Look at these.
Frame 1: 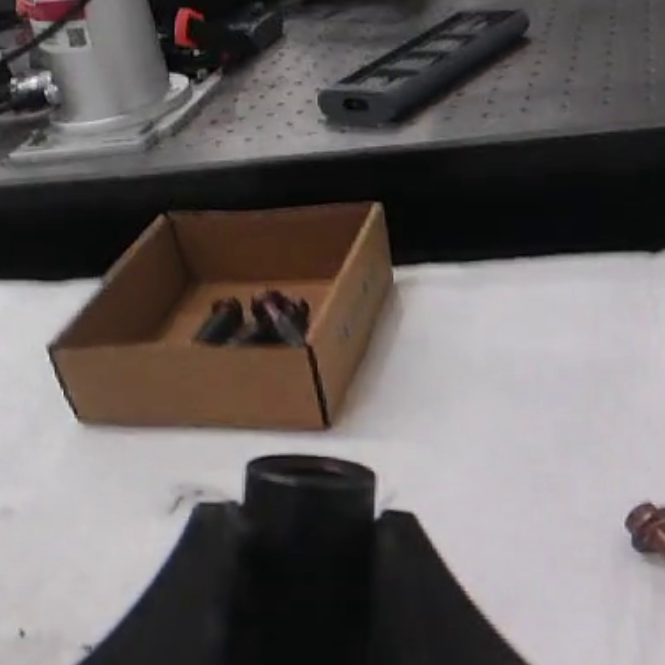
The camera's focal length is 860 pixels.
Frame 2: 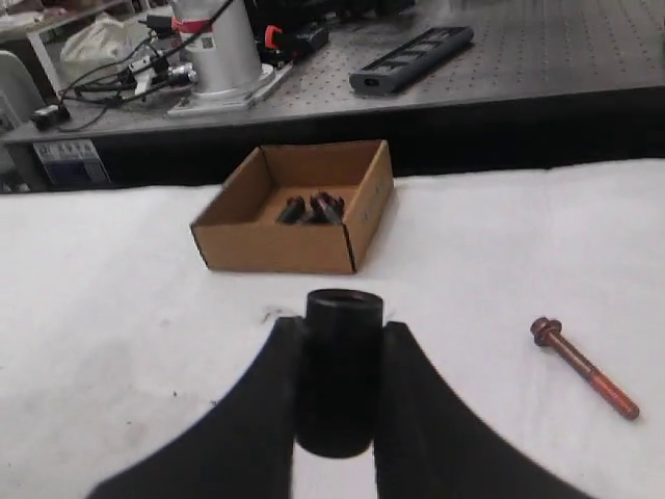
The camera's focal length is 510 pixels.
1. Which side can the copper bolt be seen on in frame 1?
right
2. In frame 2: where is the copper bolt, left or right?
right
